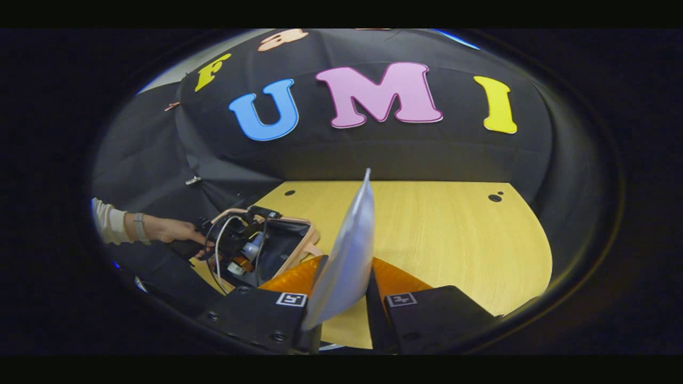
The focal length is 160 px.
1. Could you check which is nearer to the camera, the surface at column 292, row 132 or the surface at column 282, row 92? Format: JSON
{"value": "surface at column 282, row 92"}
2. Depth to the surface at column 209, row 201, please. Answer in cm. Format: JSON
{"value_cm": 64.6}
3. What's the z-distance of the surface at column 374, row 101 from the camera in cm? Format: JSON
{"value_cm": 39.6}
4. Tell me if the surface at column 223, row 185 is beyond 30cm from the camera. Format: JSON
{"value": true}
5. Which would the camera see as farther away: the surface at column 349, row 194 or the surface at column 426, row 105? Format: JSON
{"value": "surface at column 349, row 194"}
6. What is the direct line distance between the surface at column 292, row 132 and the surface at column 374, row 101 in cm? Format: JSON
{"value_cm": 34.2}
